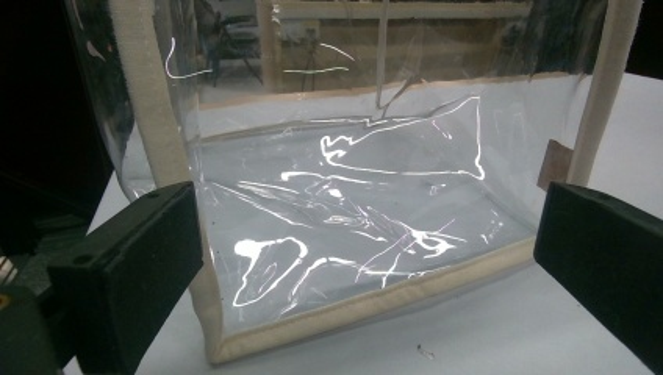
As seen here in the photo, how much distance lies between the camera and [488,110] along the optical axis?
16.89 inches

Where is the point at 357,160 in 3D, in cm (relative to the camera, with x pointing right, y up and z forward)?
(2.4, 2.3, 29.9)

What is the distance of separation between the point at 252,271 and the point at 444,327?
3.89 inches

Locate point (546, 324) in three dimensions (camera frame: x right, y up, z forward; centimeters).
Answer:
(9.9, -6.3, 15.3)

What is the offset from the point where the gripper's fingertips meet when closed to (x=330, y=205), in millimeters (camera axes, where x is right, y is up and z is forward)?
(-10, -6, 124)

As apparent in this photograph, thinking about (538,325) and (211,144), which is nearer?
(538,325)

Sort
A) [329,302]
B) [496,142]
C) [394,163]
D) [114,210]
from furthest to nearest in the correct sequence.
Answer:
[496,142], [394,163], [114,210], [329,302]

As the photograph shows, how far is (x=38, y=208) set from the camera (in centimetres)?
102.6

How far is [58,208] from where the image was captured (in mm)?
1026

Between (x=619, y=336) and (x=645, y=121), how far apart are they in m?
0.46

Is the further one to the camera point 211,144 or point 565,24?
point 211,144

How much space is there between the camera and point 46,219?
1.04 meters

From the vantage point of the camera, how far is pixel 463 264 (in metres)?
0.18

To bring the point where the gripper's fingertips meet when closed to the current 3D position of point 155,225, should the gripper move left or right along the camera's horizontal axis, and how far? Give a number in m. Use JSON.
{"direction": "left", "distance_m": 0.045}

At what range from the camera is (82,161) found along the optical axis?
100.1cm

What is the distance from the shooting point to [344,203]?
238 mm

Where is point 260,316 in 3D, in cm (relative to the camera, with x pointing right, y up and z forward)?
(-3.2, -6.0, 15.7)

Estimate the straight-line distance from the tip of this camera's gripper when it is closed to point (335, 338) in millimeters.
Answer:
69

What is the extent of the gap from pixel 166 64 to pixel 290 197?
144 millimetres

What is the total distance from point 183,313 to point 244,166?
149 mm

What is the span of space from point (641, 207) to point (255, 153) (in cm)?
30.0

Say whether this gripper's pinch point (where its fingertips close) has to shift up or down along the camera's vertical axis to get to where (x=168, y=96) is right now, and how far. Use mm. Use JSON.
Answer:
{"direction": "up", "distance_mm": 36}

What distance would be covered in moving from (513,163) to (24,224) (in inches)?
51.04

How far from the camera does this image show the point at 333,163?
29.2cm

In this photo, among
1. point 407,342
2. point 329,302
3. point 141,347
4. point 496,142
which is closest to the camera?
point 141,347

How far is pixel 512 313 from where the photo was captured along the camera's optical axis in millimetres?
159
